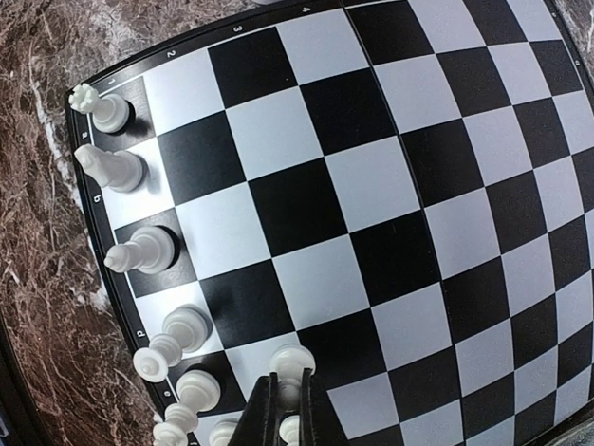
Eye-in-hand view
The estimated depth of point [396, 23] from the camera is 124 mm.
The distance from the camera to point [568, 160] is 125 mm.
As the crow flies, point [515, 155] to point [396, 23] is 81 mm.
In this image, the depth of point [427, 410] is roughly 128 mm.
